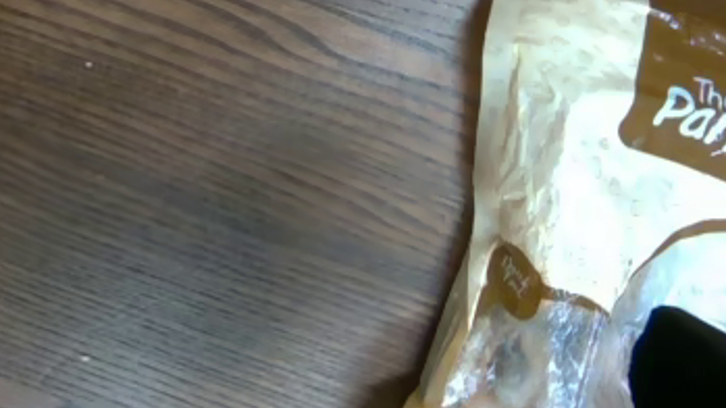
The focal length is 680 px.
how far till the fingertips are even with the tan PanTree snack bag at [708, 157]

9.8 cm

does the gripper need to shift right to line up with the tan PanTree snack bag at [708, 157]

yes

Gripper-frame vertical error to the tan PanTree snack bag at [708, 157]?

down by 2.7 cm

